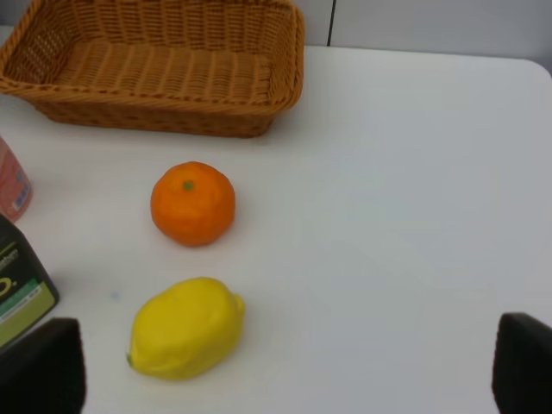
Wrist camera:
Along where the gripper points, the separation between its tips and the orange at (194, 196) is 31 centimeters.
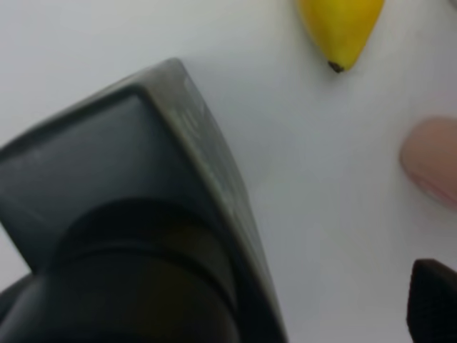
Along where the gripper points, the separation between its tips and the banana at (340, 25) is 5 centimeters.
